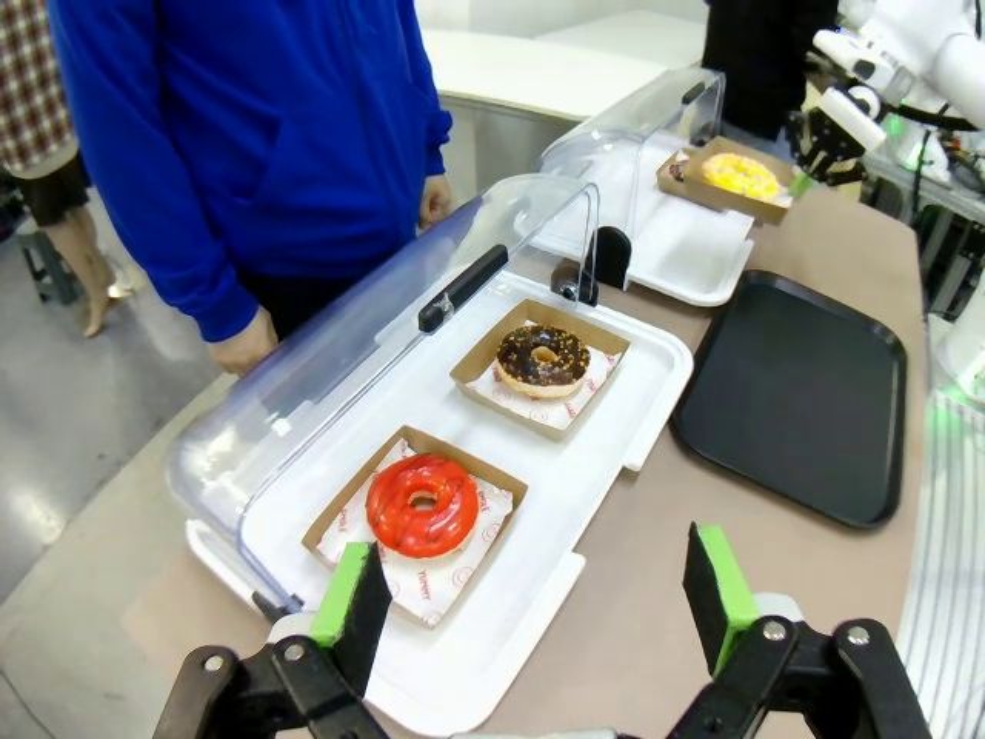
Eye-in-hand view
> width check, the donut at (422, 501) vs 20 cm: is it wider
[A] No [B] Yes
A
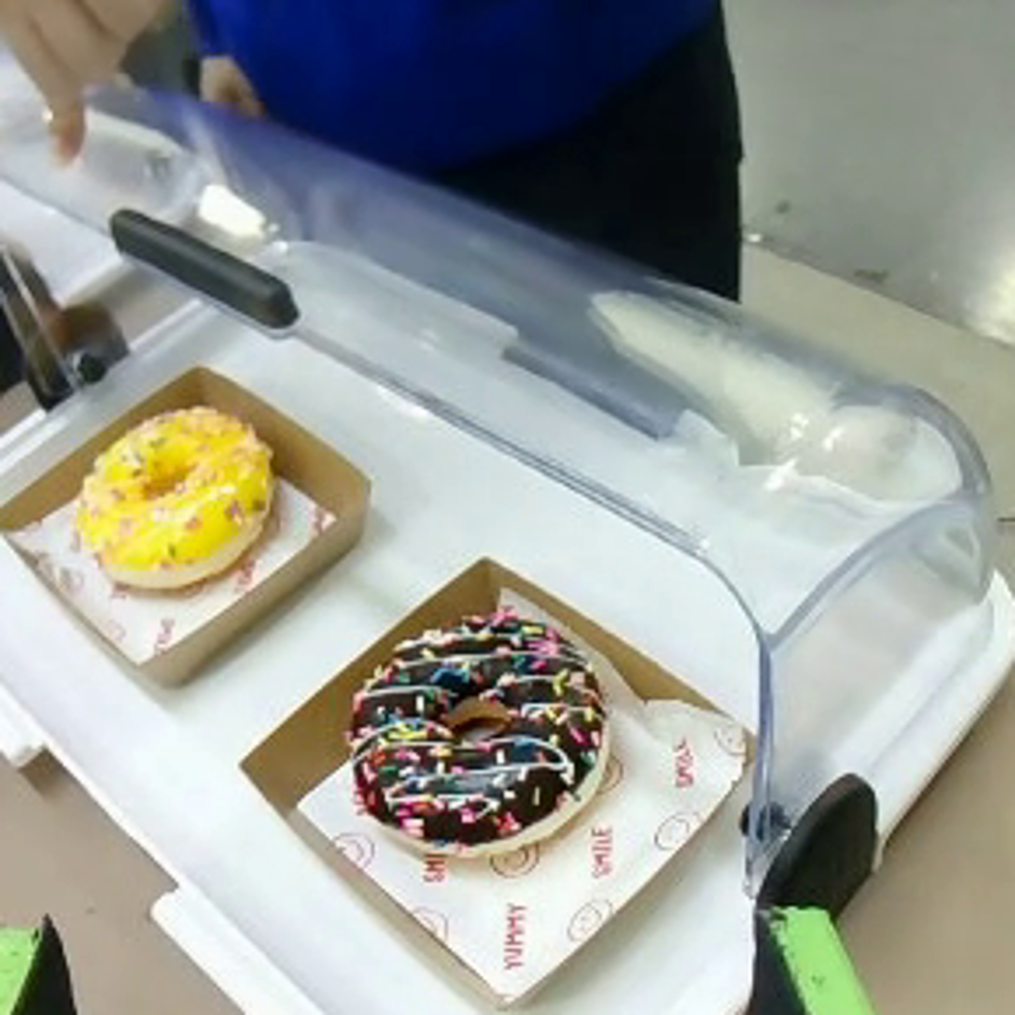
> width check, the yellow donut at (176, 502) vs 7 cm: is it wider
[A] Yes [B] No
A
